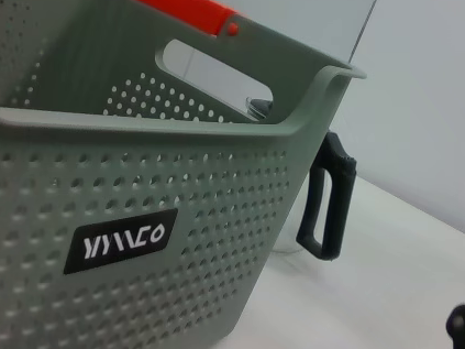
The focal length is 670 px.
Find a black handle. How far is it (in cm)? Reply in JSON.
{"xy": [331, 157], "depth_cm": 57.0}
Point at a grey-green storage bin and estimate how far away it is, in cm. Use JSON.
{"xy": [41, 66], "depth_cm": 51.6}
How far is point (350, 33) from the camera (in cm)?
95.0
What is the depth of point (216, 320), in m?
0.397
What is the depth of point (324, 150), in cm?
57.6
